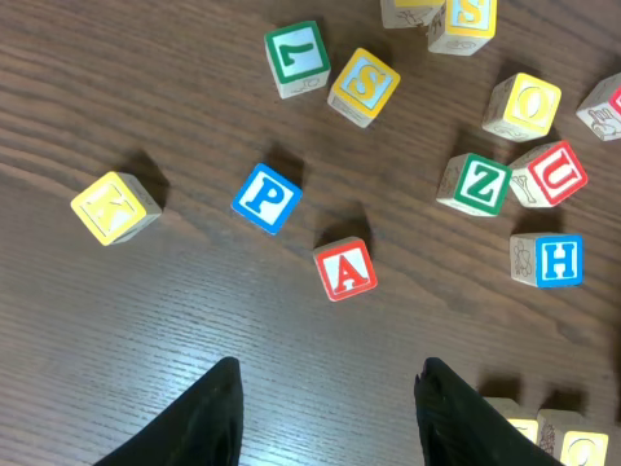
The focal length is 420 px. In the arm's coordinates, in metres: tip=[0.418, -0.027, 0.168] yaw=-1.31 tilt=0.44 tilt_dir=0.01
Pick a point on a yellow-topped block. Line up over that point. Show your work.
Yellow-topped block: at (114, 206)
Spot straight below the gripper: (292, 277)
Gap right in the image ≈ -0.098 m
Gap up in the image ≈ 0.043 m
Image right, in the arm's axes = (cos(yaw), sin(yaw)) = (cos(-1.31), sin(-1.31)) = (0.258, -0.966)
Image up, in the arm's axes = (-sin(yaw), cos(yaw)) = (0.966, 0.258)
Move = gap right * image right + gap up * image up = -0.098 * (0.258, -0.966) + 0.043 * (0.966, 0.258) = (0.016, 0.106) m
Target = tip + move = (0.418, -0.027) + (0.016, 0.106) = (0.434, 0.079) m
Distance to move = sqrt(0.016^2 + 0.106^2) = 0.107 m
Lined up already (within 0.02 m)? 0.107 >= 0.02, so no
